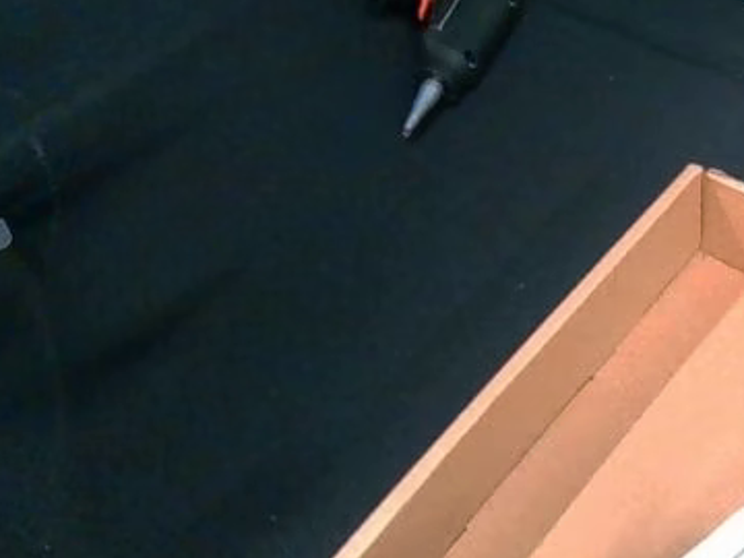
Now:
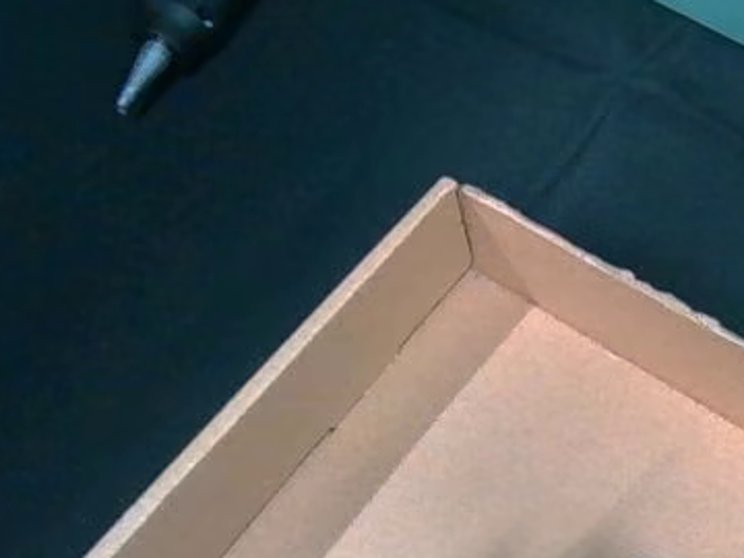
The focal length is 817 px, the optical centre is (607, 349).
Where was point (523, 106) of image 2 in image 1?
[731, 122]
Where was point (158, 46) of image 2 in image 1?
[434, 82]
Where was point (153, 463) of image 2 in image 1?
[446, 403]
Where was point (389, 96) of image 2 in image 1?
[617, 117]
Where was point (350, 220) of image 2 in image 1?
[592, 214]
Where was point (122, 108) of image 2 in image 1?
[407, 131]
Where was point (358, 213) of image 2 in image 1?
[598, 210]
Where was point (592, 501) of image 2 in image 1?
out of view
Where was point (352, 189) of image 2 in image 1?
[592, 190]
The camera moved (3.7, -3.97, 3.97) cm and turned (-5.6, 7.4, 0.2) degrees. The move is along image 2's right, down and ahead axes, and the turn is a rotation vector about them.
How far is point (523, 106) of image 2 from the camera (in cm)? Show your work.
In image 1: (731, 122)
Lens distortion: small
With the camera's turn undone = (731, 122) rotated by (5.6, -7.4, -0.2) degrees = (626, 36)
Shift in x = 626 - 523 = 103 px
Pixels from centre = 626 - 607 = 19 px
Depth = (focal length * move right - pixels from centre * move ahead) / shift = (817 * 3.7 - 19 * 3.97) / 103 = (3022.9 - 75.43) / 103 = 2947.47 / 103 = 28.6 cm
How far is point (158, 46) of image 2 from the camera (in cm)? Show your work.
In image 1: (434, 82)
Lens distortion: small
With the camera's turn undone = (434, 82) rotated by (5.6, -7.4, -0.2) degrees = (310, -21)
Shift in x = 310 - 158 = 152 px
Pixels from centre = 310 - 607 = -297 px
Depth = (focal length * move right - pixels from centre * move ahead) / shift = (817 * 3.7 - (-297) * 3.97) / 152 = (3022.9 - (-1179.09)) / 152 = 4201.99 / 152 = 27.6 cm
